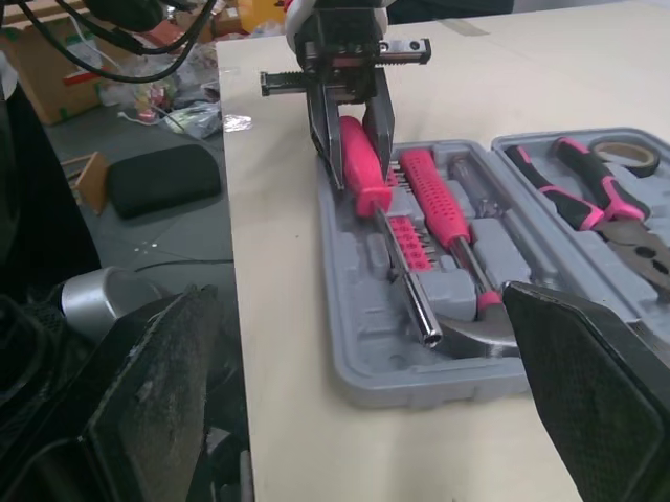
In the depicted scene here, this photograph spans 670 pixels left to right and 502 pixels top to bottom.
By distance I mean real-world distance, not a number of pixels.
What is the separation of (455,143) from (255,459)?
24.3 cm

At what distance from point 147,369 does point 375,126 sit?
0.222m

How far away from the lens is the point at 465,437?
0.492 feet

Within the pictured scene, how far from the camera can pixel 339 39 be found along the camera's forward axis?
8.90 inches

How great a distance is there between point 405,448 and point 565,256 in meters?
0.122

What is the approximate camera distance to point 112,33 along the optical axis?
28.7 centimetres

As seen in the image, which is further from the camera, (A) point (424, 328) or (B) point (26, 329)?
(B) point (26, 329)

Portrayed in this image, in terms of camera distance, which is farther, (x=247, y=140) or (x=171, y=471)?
(x=247, y=140)

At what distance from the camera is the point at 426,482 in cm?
13.9

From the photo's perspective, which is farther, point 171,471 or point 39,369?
point 39,369

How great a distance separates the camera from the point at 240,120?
40.0 centimetres

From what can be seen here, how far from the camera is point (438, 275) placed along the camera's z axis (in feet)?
0.648

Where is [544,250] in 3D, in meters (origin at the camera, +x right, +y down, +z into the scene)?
(0.106, -0.002, 0.206)

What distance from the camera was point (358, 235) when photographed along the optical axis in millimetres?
235

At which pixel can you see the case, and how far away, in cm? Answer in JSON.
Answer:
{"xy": [419, 385], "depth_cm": 15.2}

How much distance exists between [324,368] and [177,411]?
0.107m

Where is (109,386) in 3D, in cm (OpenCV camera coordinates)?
(-3.1, 1.8, 5.6)

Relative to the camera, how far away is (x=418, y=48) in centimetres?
24.0
